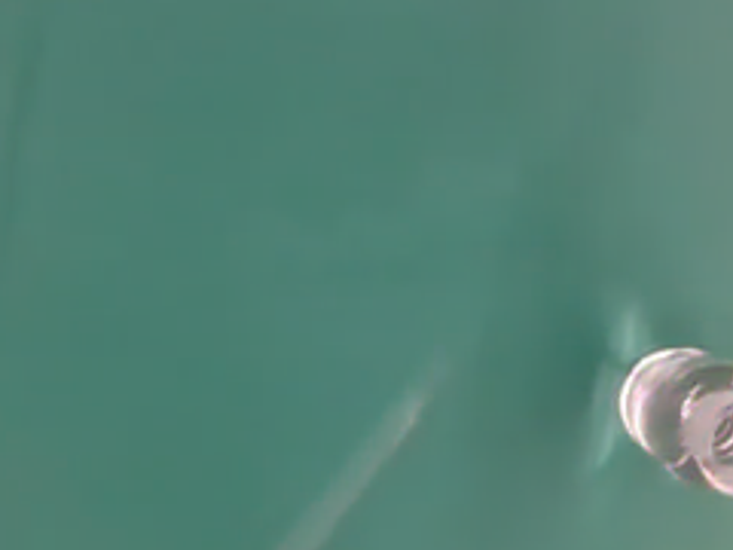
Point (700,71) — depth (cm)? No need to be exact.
54 cm

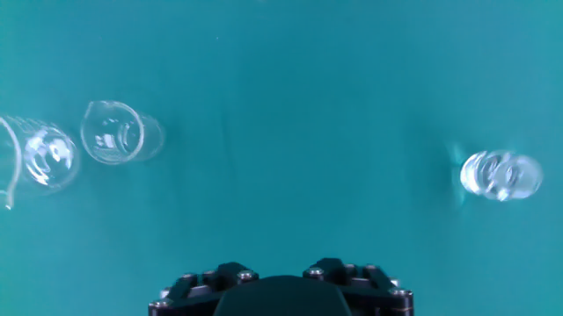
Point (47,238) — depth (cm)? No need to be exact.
48 cm

